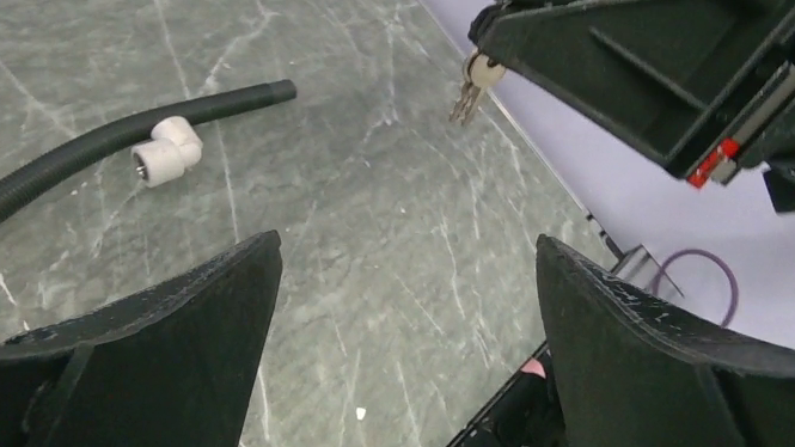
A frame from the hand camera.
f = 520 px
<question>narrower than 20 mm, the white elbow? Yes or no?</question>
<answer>No</answer>
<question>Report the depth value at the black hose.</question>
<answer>406 mm</answer>
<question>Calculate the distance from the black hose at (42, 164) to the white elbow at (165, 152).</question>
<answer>89 mm</answer>
